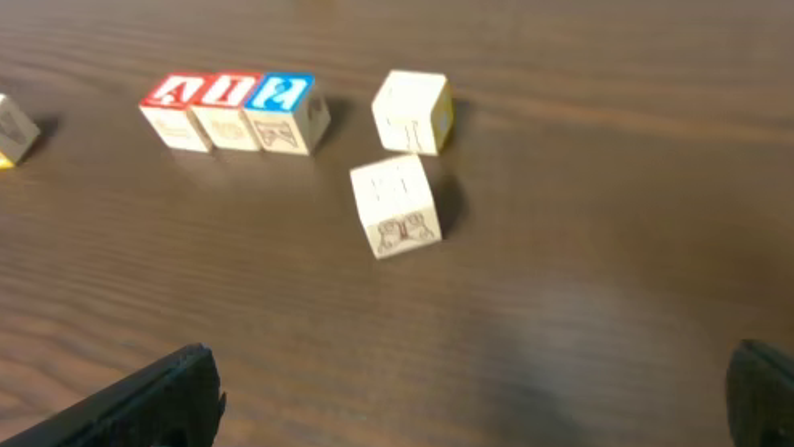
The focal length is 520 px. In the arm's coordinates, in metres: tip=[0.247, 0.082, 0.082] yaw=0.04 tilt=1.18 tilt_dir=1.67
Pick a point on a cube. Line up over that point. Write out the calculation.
Cube: at (413, 113)
Spot straight below the gripper: below the image
Error right in the image ≈ -0.034 m
Error up in the image ≈ 0.157 m
Image right, in the arm's axes = (cos(yaw), sin(yaw)) = (cos(0.04), sin(0.04)) = (0.999, 0.040)
Image up, in the arm's axes = (-sin(yaw), cos(yaw)) = (-0.040, 0.999)
Move = error right · image right + error up · image up = -0.034 · (0.999, 0.040) + 0.157 · (-0.040, 0.999) = (-0.040, 0.155) m
Goal = tip + move = (0.247, 0.082) + (-0.040, 0.155) = (0.207, 0.237) m
Length of the move = √((-0.040)² + 0.155²) = 0.160 m
Lined up already (within 0.02 m)? 0.160 ≥ 0.02, so no
